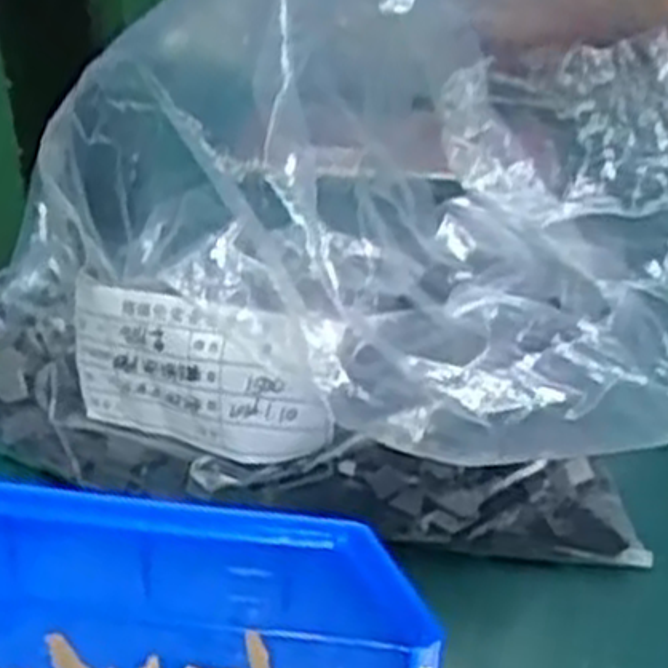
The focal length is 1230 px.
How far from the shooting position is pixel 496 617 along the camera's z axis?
38.4 centimetres

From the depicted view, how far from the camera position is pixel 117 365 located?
40.9cm

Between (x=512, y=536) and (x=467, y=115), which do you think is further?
(x=467, y=115)

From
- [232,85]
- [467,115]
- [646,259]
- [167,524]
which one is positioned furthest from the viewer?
[467,115]

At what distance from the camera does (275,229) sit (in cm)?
36.0

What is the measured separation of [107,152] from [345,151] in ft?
0.28

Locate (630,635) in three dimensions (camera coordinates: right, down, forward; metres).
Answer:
(0.093, 0.095, 0.381)

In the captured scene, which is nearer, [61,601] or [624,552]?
[61,601]

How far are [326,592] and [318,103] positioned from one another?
5.33 inches

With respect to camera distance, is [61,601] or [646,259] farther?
[646,259]

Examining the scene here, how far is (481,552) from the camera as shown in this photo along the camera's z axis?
40.1cm

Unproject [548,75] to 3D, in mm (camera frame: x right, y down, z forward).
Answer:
(78, -93, 454)

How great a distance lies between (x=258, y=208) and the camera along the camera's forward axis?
1.176ft

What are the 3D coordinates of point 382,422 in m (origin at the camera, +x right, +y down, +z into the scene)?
(0.014, 0.025, 0.346)

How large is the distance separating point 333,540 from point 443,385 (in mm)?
57

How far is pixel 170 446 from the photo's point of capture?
0.40 metres

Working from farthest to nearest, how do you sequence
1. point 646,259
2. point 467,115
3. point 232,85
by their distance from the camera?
point 467,115
point 646,259
point 232,85

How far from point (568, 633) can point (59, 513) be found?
16.6 centimetres

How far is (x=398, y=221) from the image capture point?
375mm

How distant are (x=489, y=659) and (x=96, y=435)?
0.503ft

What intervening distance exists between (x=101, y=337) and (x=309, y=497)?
8.8 centimetres

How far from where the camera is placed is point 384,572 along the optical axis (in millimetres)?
316

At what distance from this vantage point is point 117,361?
1.342 feet
